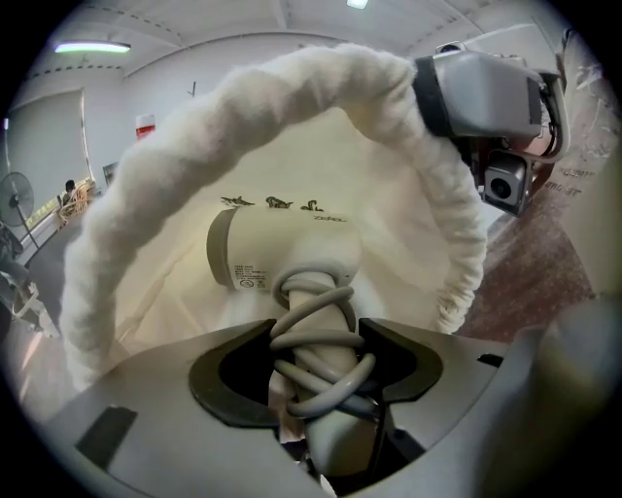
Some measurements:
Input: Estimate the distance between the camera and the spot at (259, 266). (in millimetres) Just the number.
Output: 104
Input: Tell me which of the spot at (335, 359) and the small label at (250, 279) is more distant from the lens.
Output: small label at (250, 279)
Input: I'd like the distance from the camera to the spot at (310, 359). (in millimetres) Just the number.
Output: 69
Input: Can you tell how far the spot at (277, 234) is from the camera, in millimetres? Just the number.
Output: 104
